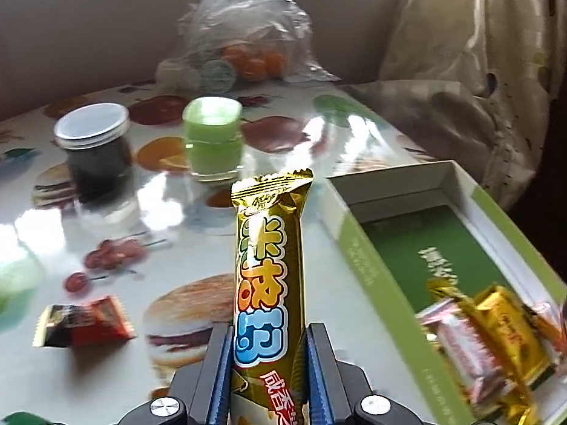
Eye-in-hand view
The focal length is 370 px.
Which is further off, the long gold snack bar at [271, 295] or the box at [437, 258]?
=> the box
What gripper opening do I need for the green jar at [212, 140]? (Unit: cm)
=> around 5.1 cm
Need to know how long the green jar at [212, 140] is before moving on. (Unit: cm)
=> around 7.8 cm
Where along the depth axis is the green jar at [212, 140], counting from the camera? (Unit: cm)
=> around 30.6 cm
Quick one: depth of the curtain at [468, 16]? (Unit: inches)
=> around 22.2 in
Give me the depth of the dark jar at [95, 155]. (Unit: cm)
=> around 30.3 cm
